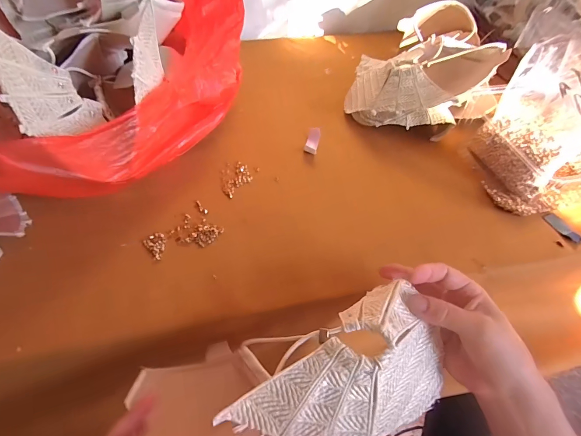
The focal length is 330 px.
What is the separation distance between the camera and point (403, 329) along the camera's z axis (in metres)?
0.26

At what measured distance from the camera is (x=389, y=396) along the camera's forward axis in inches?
10.38

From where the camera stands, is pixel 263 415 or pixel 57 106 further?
pixel 57 106

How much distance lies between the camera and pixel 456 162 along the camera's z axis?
484 mm

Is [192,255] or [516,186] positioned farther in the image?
[516,186]

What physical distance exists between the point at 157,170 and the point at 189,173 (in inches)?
1.77

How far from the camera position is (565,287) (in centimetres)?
44.8

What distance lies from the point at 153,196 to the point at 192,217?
0.07m

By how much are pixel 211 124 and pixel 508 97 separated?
41.4 centimetres

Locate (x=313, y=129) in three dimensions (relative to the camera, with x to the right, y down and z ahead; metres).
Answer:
(0.035, -0.138, 0.509)

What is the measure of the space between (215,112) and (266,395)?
376 mm

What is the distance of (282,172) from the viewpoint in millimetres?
467

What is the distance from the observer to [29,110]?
1.052ft

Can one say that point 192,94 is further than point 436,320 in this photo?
Yes

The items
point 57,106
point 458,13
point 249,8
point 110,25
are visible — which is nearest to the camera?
point 57,106

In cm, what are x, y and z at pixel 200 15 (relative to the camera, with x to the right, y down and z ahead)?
(-12.0, -26.8, 43.2)

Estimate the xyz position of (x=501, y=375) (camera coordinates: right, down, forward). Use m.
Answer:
(0.173, 0.129, 0.267)

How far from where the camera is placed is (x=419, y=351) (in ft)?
0.91

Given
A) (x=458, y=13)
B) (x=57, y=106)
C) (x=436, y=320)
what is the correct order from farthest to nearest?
(x=458, y=13), (x=57, y=106), (x=436, y=320)

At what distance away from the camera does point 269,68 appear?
0.62m

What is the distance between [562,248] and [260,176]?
40.2cm

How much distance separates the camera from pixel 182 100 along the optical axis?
0.39m

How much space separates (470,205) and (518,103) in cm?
16.3
